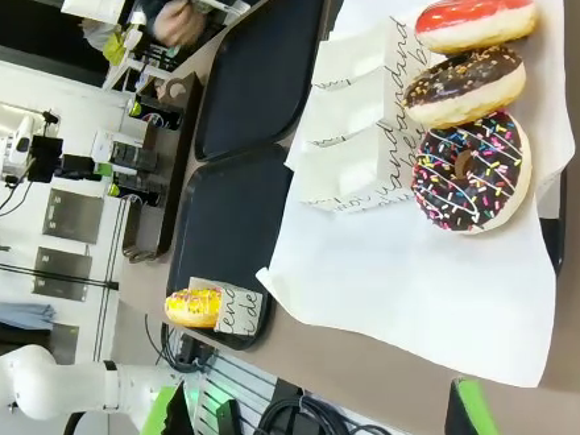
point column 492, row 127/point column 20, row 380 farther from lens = point column 20, row 380
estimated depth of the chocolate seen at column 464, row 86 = 30.5 cm
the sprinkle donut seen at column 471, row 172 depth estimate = 31.3 cm
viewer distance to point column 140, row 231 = 95.2 cm
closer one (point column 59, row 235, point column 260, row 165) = point column 260, row 165
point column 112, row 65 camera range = 274.7 cm
